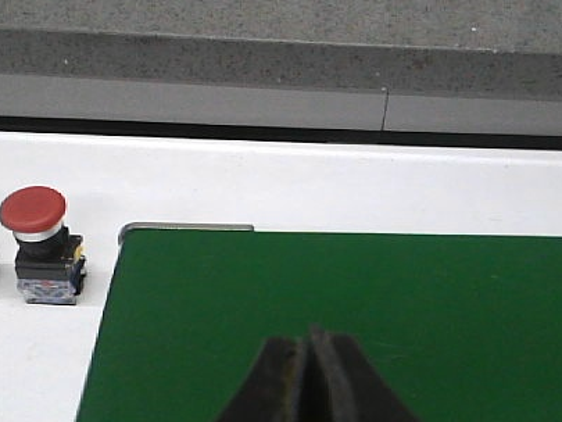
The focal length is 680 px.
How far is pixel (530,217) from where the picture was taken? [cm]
Approximately 52.1 cm.
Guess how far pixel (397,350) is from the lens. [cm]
Approximately 34.5 cm.
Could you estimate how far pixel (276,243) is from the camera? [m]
Approximately 0.400 m.
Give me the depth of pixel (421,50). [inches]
Approximately 20.5 in.
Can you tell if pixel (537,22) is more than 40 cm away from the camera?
Yes.
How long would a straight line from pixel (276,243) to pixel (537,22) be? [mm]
Approximately 312 mm.
